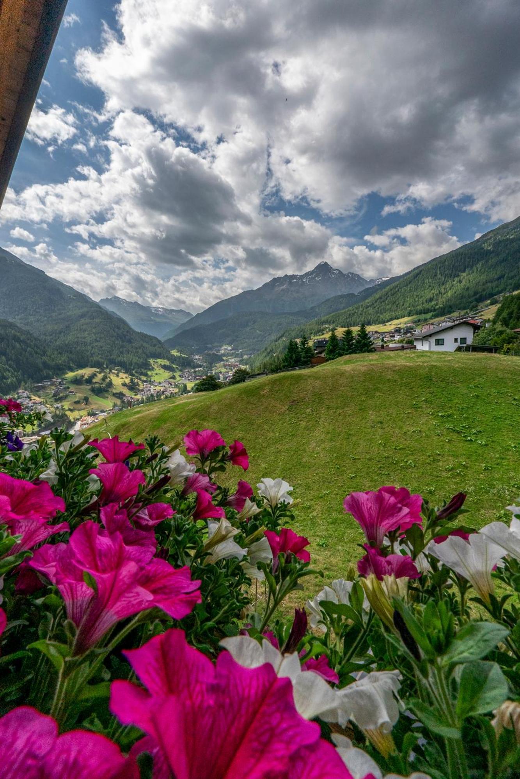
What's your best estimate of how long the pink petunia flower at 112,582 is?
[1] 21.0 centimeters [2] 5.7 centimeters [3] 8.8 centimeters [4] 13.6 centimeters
[3]

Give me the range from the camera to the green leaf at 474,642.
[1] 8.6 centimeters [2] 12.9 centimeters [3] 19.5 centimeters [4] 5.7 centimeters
[3]

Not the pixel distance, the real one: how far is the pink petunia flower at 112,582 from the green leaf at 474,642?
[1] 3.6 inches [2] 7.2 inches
[2]

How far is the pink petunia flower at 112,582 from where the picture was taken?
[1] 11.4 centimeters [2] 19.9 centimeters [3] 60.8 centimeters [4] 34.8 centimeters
[2]

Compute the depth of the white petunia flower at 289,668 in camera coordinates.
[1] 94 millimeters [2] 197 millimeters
[2]

